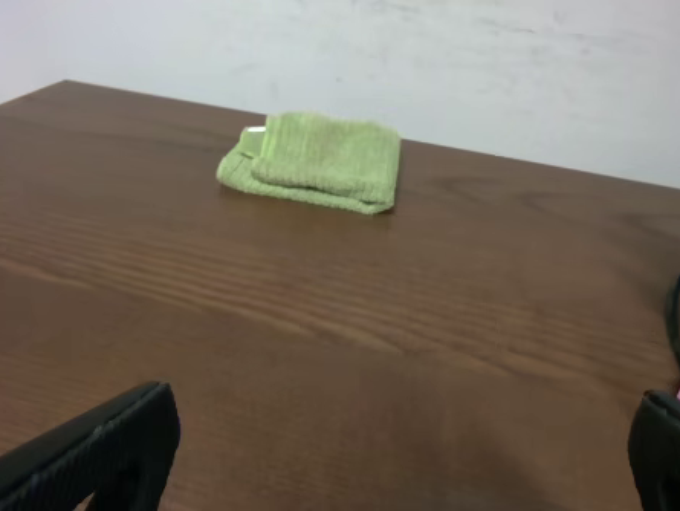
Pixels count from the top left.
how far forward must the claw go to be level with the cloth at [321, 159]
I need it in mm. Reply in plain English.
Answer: 394 mm ahead.
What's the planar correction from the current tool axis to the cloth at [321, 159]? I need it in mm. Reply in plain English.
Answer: You'd move 78 mm to the left and 74 mm down.
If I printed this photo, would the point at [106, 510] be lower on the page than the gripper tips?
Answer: Yes.
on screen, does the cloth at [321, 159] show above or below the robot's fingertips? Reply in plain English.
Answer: In the picture, the cloth at [321, 159] is above the robot's fingertips.
